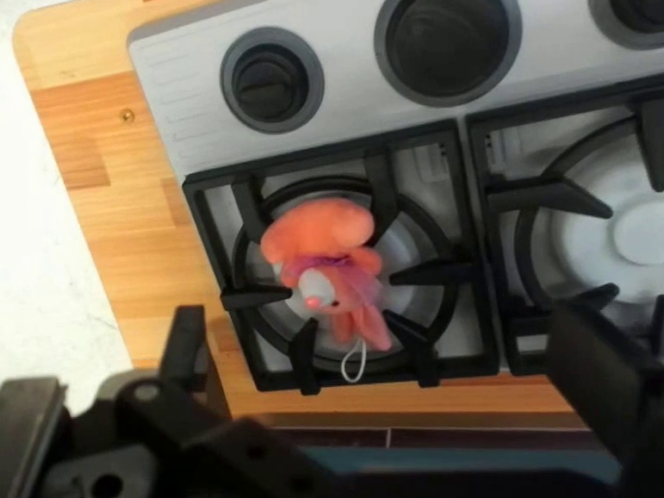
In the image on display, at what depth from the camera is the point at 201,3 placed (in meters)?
0.298

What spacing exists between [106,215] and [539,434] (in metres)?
0.280

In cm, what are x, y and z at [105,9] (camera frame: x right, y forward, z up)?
(-11.3, 30.8, 11.9)

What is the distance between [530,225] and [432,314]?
6.9 cm

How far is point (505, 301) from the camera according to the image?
0.311m

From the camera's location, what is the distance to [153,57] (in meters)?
0.300

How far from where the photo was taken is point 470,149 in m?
0.289

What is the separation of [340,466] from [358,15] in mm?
246

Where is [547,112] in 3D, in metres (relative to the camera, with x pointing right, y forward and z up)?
(0.089, 0.272, 0.057)

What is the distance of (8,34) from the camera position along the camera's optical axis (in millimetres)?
925

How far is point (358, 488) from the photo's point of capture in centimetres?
8.4

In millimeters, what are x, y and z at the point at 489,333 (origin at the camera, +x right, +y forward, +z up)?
(78, 322, -42)

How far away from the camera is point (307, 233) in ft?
0.948

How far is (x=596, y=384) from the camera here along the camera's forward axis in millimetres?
134

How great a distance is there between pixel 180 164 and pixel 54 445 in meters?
0.241

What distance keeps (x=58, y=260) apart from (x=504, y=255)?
96.8cm

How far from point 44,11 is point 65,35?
15mm

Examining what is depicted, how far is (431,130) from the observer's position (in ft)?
0.937

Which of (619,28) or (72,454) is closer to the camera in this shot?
(72,454)

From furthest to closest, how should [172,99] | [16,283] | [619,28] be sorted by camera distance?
[16,283], [172,99], [619,28]

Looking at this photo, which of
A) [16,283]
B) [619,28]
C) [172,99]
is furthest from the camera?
[16,283]

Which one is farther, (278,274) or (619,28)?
(278,274)
